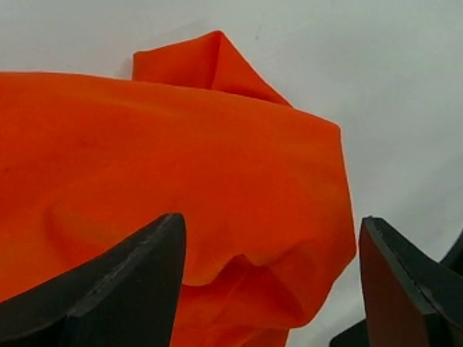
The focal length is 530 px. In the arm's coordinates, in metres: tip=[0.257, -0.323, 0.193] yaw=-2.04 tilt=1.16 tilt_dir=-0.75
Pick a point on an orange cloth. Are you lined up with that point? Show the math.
Orange cloth: at (6, 178)
Spot straight below the gripper: (110, 246)
Offset right in the picture ~ -0.060 m
Offset up in the picture ~ 0.022 m
Picture right, in the arm's axes = (cos(yaw), sin(yaw)) = (cos(-2.04), sin(-2.04)) = (-0.452, -0.892)
Picture up, in the arm's axes = (-sin(yaw), cos(yaw)) = (0.892, -0.452)
Move = offset right * picture right + offset up * picture up = -0.060 * (-0.452, -0.892) + 0.022 * (0.892, -0.452) = (0.047, 0.044) m
Goal = tip + move = (0.257, -0.323) + (0.047, 0.044) = (0.304, -0.279) m
Length of the move = sqrt(0.047**2 + 0.044**2) = 0.064 m
Lined up (within 0.02 m)? 0.064 >= 0.02, so no
